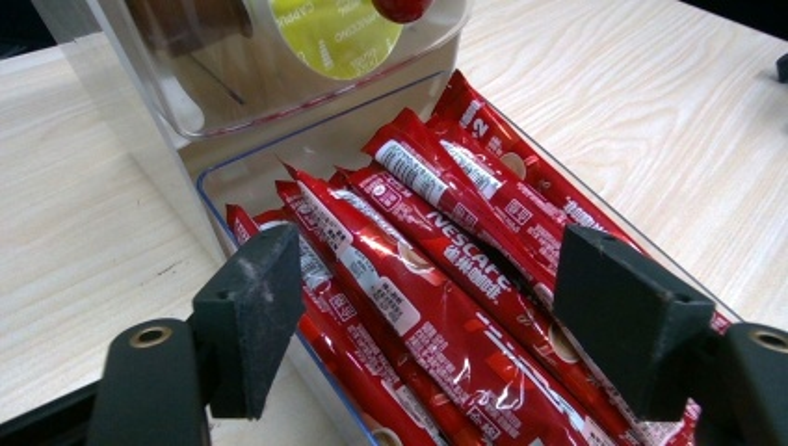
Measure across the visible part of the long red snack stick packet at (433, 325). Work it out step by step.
Physical size ≈ 2.3 cm
Opposite edges: (410, 350), (464, 294)
Apparent size = √((464 − 410)² + (350 − 294)²) = 78 px
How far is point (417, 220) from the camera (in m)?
0.15
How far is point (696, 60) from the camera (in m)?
0.38
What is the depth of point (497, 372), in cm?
11.1
